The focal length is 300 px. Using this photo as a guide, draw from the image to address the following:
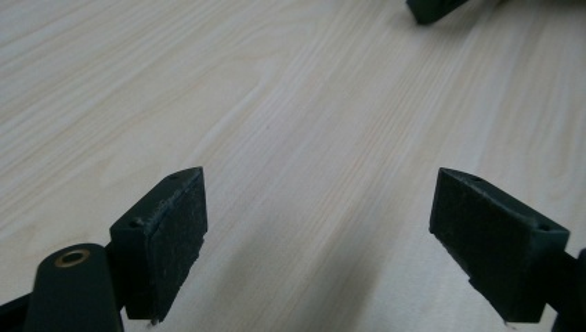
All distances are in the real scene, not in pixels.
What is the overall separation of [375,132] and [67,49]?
0.188 meters

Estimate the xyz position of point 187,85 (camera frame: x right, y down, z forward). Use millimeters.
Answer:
(-60, -46, 170)

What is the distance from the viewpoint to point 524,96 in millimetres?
178

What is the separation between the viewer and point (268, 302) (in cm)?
11.8

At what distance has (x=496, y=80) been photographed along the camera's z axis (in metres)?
0.184

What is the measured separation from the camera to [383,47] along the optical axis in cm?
19.4

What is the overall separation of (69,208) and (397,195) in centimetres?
14.9

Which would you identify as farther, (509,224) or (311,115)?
(311,115)

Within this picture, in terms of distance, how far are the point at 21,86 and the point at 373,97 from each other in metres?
0.196

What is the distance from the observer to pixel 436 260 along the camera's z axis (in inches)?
5.08

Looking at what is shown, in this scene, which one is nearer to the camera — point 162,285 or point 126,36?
point 162,285

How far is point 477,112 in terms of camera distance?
0.170m

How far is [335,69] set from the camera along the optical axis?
18.1 cm

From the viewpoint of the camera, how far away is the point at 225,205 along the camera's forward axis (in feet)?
0.447

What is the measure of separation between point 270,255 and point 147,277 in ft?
0.220

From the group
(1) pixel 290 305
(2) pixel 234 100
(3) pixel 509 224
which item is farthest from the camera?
(2) pixel 234 100

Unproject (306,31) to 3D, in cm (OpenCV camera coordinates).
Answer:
(0.9, -8.9, 19.8)

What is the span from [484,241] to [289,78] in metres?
0.133

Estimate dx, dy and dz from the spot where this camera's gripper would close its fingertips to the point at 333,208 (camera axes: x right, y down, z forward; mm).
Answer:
(9, 12, 25)

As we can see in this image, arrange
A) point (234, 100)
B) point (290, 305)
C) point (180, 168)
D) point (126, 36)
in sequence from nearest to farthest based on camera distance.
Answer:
point (290, 305) → point (180, 168) → point (234, 100) → point (126, 36)

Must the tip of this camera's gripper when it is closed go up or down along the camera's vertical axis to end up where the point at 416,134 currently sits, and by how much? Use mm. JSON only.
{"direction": "up", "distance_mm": 24}

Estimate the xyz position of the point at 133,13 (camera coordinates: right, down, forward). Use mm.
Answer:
(-106, -102, 198)

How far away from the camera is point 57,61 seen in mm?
174

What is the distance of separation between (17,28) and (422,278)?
10.57 inches

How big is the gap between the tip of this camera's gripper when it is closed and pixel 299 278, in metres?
0.040

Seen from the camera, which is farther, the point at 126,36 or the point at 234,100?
the point at 126,36

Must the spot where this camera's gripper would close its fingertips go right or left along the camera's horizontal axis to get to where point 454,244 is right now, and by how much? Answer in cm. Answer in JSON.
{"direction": "right", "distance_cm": 3.7}
